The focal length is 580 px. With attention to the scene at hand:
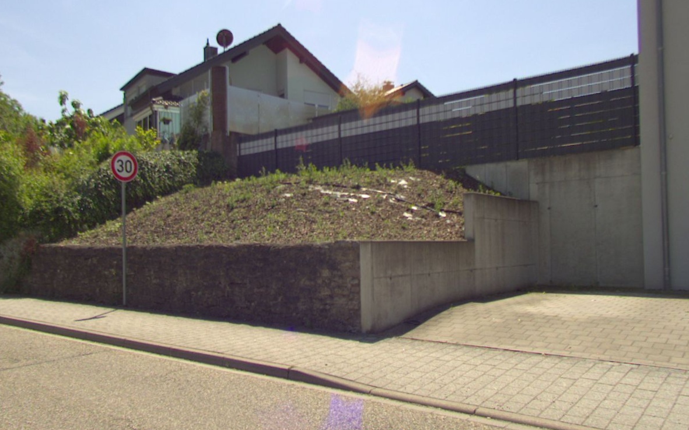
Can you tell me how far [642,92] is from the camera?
12.3 meters

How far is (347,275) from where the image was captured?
812cm

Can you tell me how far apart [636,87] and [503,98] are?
2733mm

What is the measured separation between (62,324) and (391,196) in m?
6.72

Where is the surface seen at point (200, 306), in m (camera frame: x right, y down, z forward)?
(-2.51, 1.55, 9.92)

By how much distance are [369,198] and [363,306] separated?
452 cm

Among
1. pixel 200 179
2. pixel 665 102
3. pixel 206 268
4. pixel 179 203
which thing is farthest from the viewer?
pixel 200 179

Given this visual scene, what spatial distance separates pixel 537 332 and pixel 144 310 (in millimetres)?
6860

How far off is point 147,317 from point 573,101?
32.1ft

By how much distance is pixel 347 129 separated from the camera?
16.5 meters

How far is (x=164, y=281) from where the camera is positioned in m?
10.5

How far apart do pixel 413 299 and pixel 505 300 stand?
2.37 meters

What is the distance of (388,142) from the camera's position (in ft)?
52.0

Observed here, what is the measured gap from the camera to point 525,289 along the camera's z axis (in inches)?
462

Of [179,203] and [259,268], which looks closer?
[259,268]

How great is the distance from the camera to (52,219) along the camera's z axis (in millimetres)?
14074

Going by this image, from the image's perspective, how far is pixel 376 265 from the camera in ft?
25.7

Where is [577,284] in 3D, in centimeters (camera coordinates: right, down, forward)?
(487, 143, 1279)

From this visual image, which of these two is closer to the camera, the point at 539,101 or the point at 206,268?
the point at 206,268

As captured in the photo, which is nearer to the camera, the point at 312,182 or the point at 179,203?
the point at 312,182

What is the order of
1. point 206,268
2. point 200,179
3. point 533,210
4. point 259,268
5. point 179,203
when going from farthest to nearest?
point 200,179 → point 179,203 → point 533,210 → point 206,268 → point 259,268

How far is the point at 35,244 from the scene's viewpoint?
13676 mm

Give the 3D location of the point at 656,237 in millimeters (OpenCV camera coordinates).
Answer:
(5970, 434, 11864)
